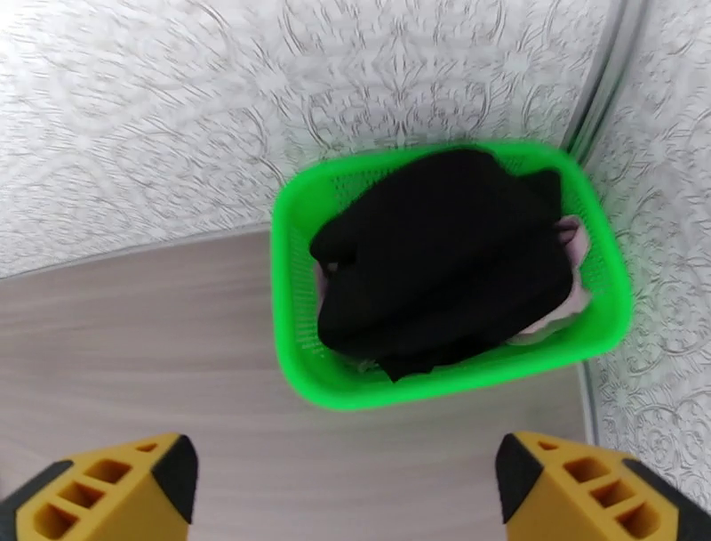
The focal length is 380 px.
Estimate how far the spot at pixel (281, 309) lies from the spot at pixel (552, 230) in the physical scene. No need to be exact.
~28 cm
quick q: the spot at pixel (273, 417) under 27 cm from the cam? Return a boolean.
false
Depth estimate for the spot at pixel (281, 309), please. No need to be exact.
~34 cm
